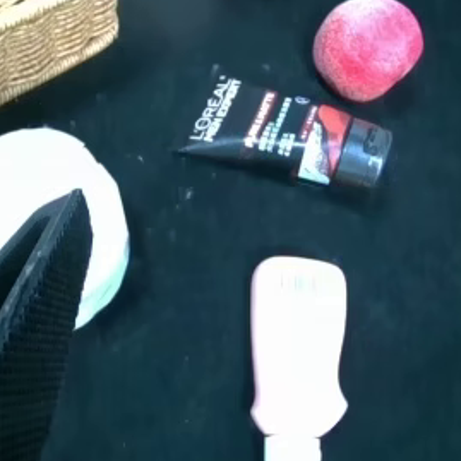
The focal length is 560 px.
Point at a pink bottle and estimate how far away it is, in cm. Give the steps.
Location: (297, 348)
Opposite edges: (252, 369), (338, 369)
Span in pixels = 338 - 252 = 86 px
Physical span ≈ 4.6 cm
Distance = focal length * physical span / span in pixels = 560 * 4.6 / 86 = 30.0 cm
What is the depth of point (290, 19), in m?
0.420
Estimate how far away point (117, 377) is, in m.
0.285
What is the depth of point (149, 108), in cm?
35.3
